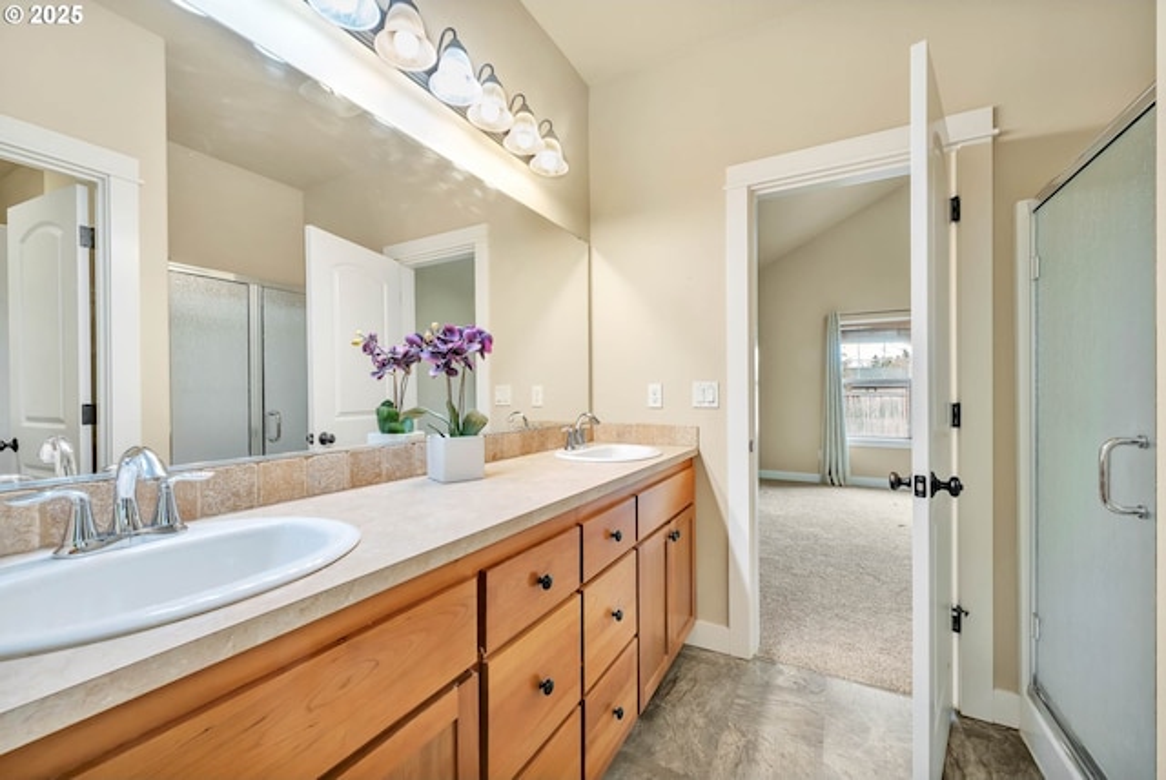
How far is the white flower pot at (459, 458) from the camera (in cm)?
134.2
